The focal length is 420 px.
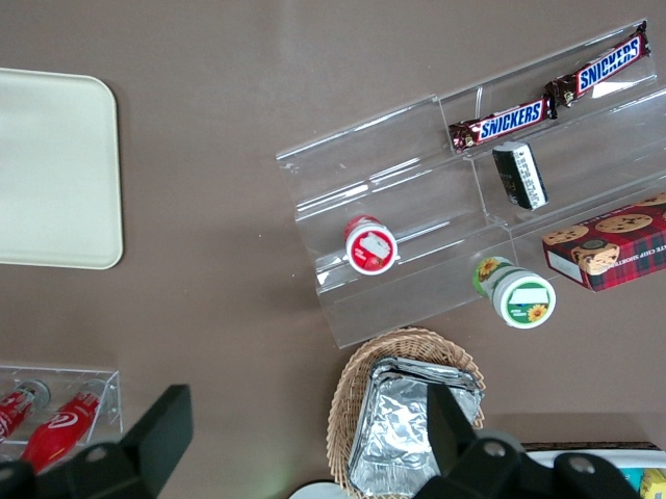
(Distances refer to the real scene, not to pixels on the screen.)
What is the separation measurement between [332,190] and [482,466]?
0.498m

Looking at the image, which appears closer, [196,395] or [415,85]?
[415,85]

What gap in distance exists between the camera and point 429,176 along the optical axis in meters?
0.574

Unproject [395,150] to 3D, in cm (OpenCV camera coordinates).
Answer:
(7.7, -13.2, 56.4)

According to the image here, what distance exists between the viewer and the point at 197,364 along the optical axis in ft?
2.100

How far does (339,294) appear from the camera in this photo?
563 millimetres

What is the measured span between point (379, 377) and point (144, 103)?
1.591 feet

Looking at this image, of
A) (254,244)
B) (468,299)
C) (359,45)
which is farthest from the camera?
(254,244)

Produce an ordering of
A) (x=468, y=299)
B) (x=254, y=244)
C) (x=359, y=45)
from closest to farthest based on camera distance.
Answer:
(x=468, y=299), (x=359, y=45), (x=254, y=244)

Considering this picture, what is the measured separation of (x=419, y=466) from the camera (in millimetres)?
587

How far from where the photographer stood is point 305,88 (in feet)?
1.793

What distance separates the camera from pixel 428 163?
568 millimetres

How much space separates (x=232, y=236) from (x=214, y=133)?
144mm

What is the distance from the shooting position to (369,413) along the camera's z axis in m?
0.566

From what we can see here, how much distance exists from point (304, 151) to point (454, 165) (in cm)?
20.8

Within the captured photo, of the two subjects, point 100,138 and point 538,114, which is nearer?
point 538,114

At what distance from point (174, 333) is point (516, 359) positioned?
530 millimetres

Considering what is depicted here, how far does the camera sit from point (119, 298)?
613mm

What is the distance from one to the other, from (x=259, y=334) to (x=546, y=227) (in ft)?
1.411

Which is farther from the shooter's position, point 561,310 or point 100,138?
point 561,310

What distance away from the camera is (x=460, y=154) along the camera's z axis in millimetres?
555

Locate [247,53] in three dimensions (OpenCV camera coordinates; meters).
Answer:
(-0.119, -0.249, 0.535)

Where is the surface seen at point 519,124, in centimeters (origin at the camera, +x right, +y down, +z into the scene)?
(21.6, -14.6, 49.6)
